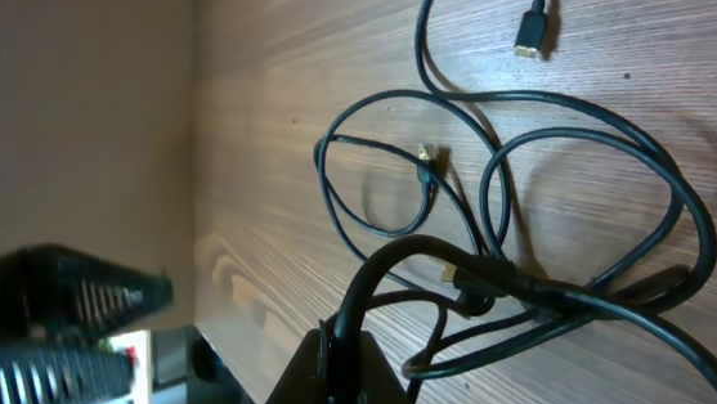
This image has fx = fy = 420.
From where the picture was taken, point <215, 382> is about 235.9 cm away.
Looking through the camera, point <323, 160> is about 45.0 cm away.
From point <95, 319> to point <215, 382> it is 243.5 cm.
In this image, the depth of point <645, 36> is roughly 22.4 cm.
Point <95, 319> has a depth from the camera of 22.8 cm.
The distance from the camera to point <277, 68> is 53.2 cm.
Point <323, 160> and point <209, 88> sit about 38.9 cm from each other.
